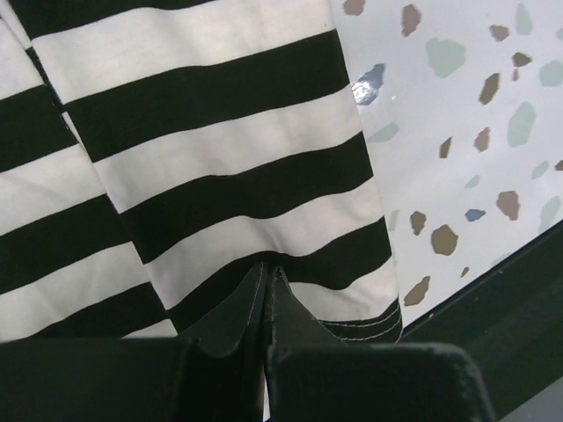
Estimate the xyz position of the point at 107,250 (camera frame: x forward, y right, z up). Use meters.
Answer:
(0.132, -0.069, -0.014)

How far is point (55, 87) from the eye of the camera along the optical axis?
11.2 cm

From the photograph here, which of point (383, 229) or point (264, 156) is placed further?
point (383, 229)

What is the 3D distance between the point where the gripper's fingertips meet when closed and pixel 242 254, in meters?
0.013

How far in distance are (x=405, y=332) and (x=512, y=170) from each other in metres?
0.101

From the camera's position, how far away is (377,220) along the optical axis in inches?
6.09

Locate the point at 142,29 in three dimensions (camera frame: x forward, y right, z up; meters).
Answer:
(0.112, -0.048, 0.061)

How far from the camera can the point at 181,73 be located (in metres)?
0.119

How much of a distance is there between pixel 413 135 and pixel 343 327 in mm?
94

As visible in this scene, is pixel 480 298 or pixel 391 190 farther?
pixel 480 298

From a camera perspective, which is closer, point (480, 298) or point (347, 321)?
point (347, 321)

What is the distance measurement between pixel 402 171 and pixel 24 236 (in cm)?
15.3

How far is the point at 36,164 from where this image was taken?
0.117 meters

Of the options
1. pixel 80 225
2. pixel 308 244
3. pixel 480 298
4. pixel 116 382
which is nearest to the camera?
pixel 116 382

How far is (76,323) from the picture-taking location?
137 millimetres

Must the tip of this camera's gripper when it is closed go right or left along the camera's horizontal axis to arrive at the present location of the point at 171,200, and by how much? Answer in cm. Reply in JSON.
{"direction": "left", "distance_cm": 3.6}

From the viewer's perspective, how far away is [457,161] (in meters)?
0.161

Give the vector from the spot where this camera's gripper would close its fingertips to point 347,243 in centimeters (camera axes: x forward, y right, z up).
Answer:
(0.4, 3.5, 1.1)

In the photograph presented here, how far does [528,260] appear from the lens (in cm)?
19.2

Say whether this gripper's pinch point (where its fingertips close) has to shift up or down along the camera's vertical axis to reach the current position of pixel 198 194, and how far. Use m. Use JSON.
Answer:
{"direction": "up", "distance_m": 0.032}

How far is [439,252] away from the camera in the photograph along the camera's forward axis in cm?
17.6

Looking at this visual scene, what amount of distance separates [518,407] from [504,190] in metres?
0.159

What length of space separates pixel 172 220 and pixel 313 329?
7.8 cm

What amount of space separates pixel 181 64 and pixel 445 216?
13.7 cm

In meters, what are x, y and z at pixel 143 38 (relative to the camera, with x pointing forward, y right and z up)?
(0.113, -0.048, 0.059)

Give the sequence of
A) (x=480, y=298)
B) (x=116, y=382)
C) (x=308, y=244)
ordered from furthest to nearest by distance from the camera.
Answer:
(x=480, y=298), (x=308, y=244), (x=116, y=382)

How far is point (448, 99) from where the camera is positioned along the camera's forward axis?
150mm
